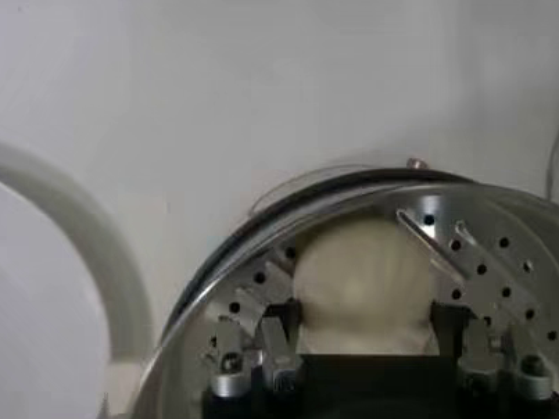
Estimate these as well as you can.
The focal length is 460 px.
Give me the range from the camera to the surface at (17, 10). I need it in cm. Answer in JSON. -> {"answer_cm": 37.7}
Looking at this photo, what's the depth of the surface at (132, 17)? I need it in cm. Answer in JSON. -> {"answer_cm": 38.3}
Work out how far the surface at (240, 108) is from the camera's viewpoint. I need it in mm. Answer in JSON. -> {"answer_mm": 400}
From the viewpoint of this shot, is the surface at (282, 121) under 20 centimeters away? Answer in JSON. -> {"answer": false}
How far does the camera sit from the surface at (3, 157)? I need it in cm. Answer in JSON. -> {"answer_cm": 39.5}
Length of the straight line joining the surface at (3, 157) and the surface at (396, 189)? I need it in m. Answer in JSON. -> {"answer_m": 0.324}
